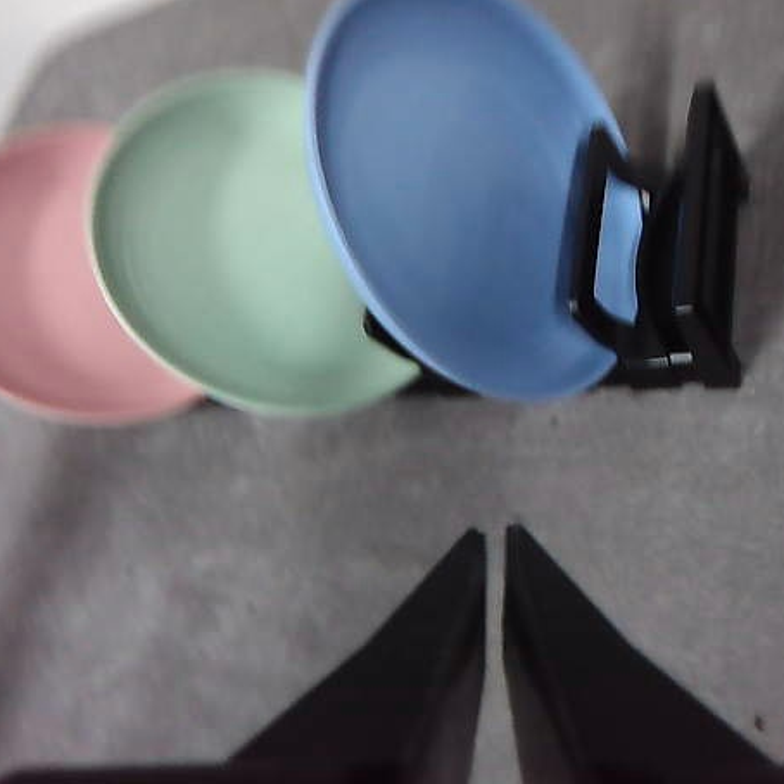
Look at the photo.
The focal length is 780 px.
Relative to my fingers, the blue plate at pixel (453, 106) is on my left.
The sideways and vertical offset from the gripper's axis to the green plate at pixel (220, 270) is 15 centimetres to the left and 3 centimetres down.
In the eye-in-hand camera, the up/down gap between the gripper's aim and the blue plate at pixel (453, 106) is 5 centimetres up.
